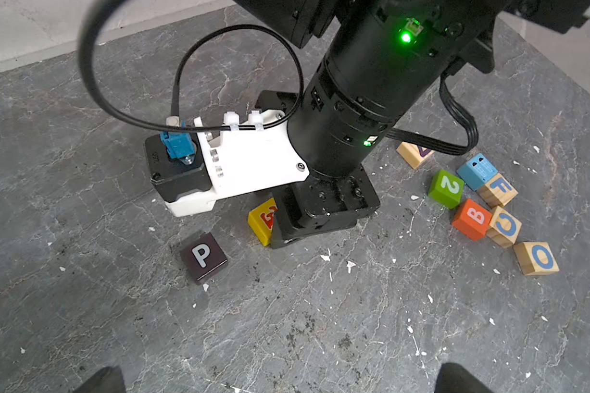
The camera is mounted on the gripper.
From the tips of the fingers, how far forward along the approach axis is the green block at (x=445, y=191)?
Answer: 25.1 cm
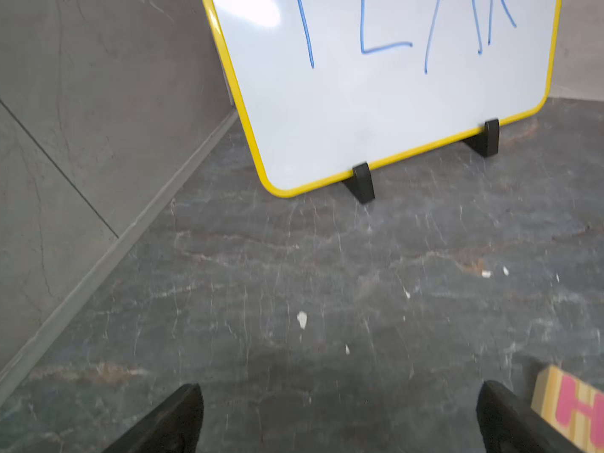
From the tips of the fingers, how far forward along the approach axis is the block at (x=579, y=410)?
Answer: 2.4 cm
